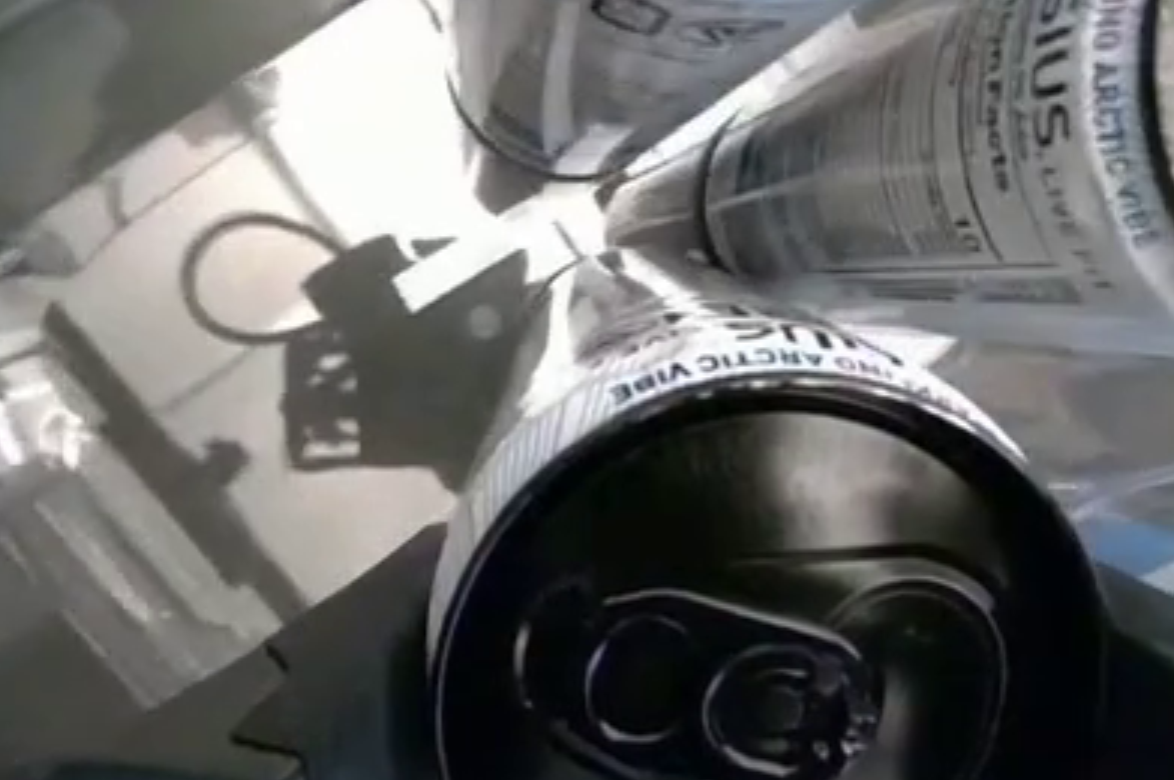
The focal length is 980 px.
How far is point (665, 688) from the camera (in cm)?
8.3
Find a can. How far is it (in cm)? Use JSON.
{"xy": [764, 619], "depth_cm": 8.2}
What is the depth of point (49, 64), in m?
0.21
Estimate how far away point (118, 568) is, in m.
0.22
